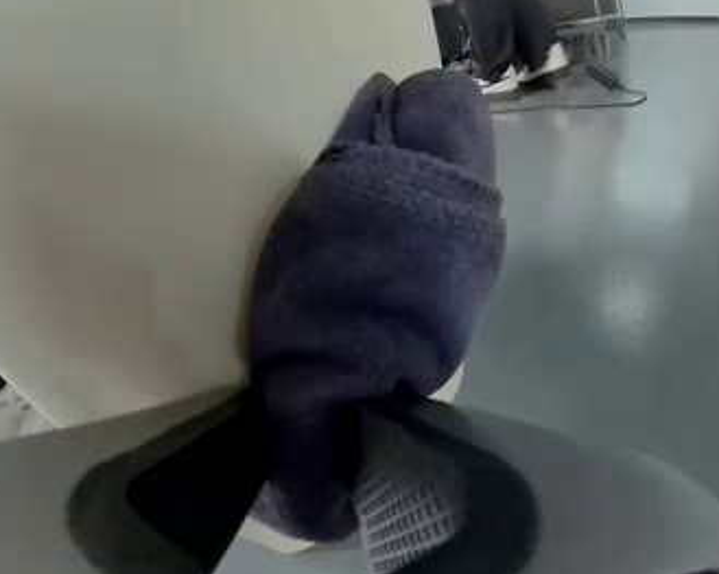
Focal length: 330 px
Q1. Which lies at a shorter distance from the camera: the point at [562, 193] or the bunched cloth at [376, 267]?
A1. The bunched cloth at [376, 267].

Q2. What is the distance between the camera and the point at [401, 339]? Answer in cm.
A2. 9.8cm.

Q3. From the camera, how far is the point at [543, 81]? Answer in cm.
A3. 108.0cm.

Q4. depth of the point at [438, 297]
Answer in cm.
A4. 9.9cm.

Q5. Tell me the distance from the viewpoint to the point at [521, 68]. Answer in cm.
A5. 98.3cm.

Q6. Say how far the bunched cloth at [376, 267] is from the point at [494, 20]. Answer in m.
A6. 1.221m.

